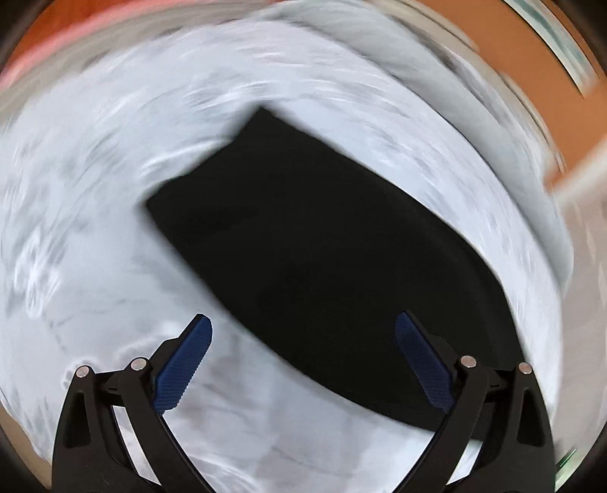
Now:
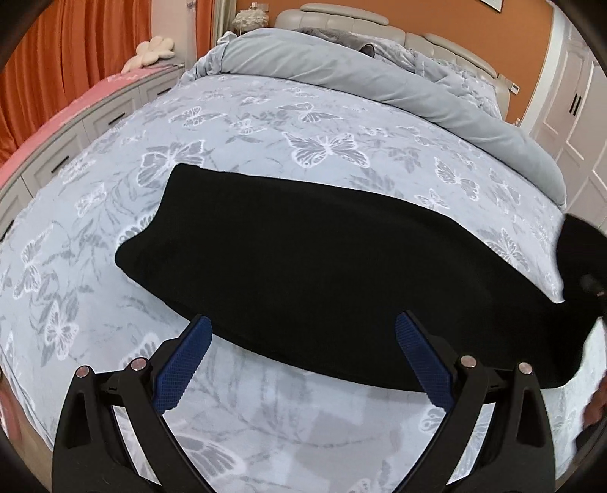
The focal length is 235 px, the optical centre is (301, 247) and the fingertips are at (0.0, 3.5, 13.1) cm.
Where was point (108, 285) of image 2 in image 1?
[115, 231]
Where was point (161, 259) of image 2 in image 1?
[212, 224]
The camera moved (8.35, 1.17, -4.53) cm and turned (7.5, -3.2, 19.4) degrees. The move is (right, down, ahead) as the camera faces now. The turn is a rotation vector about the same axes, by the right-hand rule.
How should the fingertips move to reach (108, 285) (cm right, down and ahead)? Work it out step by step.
Same point in image 1: (115, 231)
Lens distortion: too large to triangulate
Depth ≈ 19.0 cm
Right of the camera ≈ -21.3 cm
Down from the camera ≈ 4.2 cm
From the fingertips = (right, down, depth) - fingertips = (-21.3, 4.2, 19.0) - (0.0, 3.5, 13.1) = (-21.3, 0.7, 5.9) cm
Would the fingertips close on that exact spot? no
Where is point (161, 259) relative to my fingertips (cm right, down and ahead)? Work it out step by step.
Same point in image 1: (212, 224)
Lens distortion: too large to triangulate
Depth ≈ 19.8 cm
Right of the camera ≈ -13.5 cm
Down from the camera ≈ 1.2 cm
From the fingertips = (right, down, depth) - fingertips = (-13.5, 1.2, 19.8) - (0.0, 3.5, 13.1) = (-13.5, -2.3, 6.7) cm
Would the fingertips close on that exact spot? no
